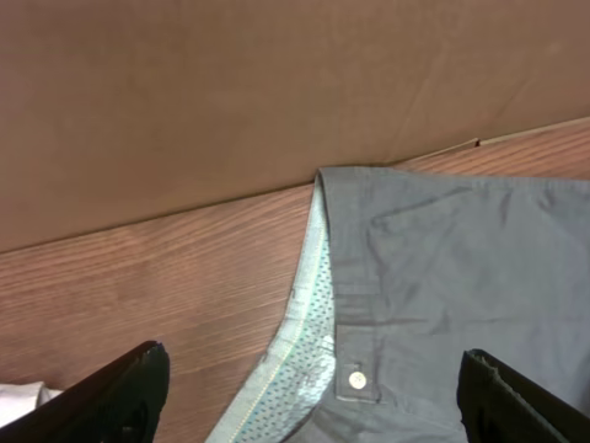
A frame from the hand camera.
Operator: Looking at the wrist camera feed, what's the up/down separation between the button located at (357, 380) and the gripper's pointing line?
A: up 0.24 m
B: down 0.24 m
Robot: B: down 0.24 m
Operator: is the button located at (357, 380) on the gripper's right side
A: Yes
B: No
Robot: A: Yes
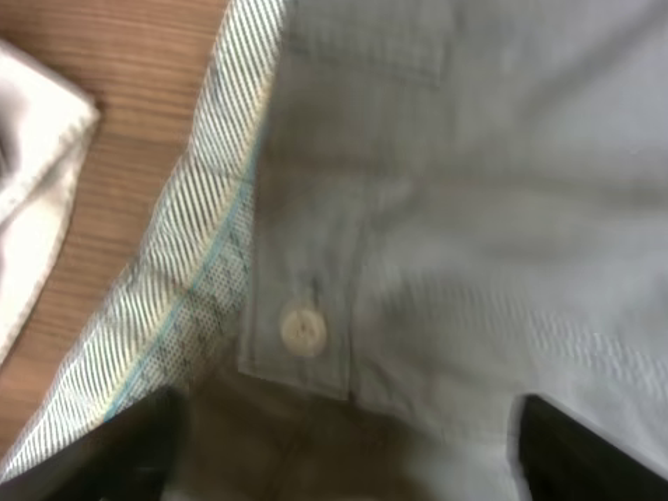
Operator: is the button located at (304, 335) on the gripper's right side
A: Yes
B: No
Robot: B: No
